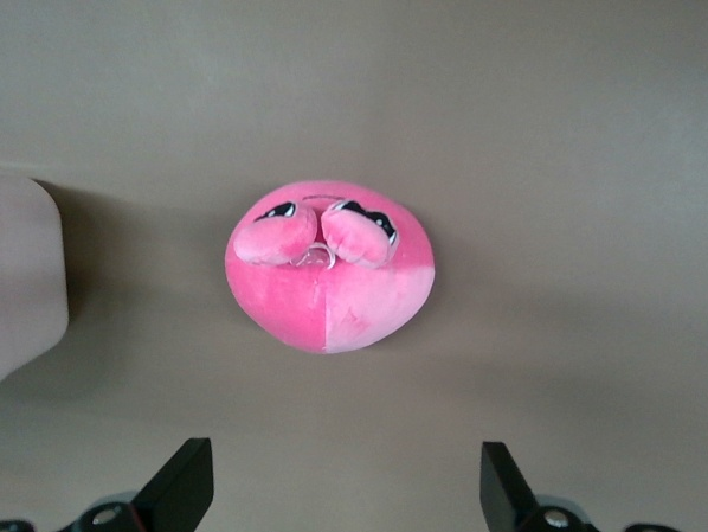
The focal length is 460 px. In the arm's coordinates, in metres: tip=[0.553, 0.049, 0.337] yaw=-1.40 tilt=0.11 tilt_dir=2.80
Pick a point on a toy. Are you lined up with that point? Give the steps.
Toy: pixel (329, 261)
Spot straight below the gripper: (380, 302)
Error right in the image ≈ -0.037 m
Error up in the image ≈ 0.038 m
Image right, in the arm's axes = (cos(yaw), sin(yaw)) = (cos(-1.40), sin(-1.40)) = (0.170, -0.985)
Image up, in the arm's axes = (-sin(yaw), cos(yaw)) = (0.985, 0.170)
Move = error right · image right + error up · image up = -0.037 · (0.170, -0.985) + 0.038 · (0.985, 0.170) = (0.031, 0.043) m
Target = tip + move = (0.553, 0.049) + (0.031, 0.043) = (0.584, 0.092) m
Length of the move = √(0.031² + 0.043²) = 0.053 m
Lined up (within 0.02 m)? 0.053 ≥ 0.02, so no
